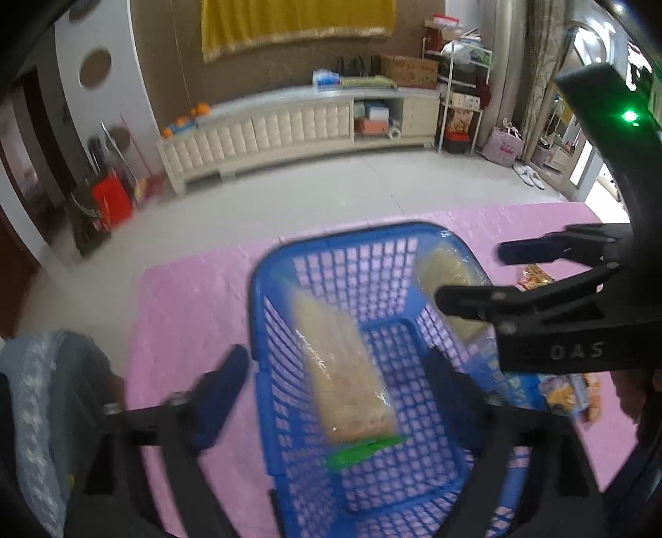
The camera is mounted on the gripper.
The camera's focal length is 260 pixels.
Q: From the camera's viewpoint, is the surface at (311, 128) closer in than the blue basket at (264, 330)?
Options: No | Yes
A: No
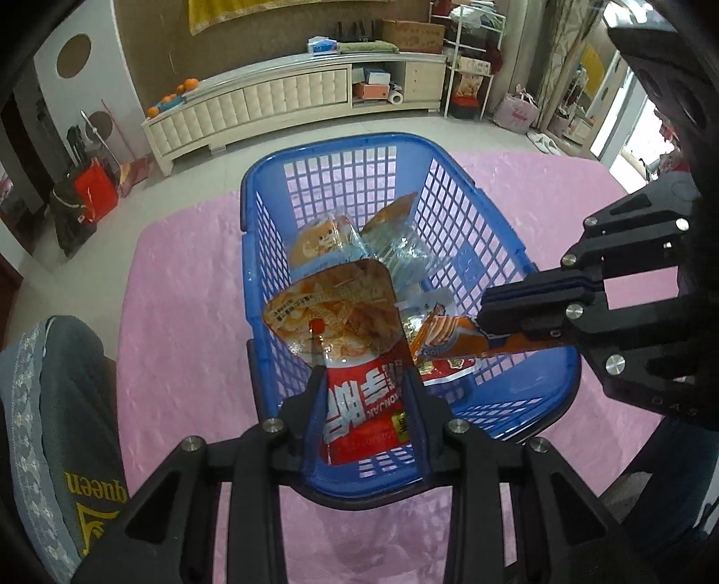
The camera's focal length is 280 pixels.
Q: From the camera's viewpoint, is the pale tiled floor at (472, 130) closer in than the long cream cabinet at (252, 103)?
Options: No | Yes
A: No
